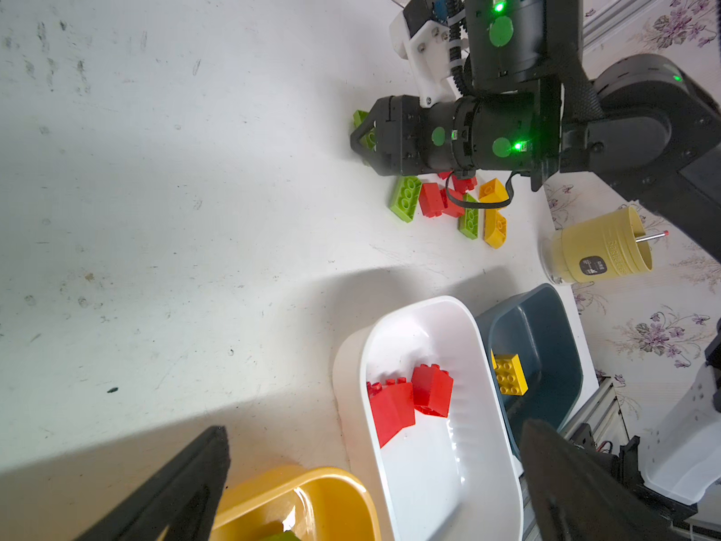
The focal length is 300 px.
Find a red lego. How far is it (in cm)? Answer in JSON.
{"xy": [431, 380], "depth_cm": 31.6}
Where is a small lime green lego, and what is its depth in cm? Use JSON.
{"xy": [403, 201], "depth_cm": 38.6}
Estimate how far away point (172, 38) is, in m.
0.258
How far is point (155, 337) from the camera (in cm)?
20.7
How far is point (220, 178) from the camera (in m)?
0.257
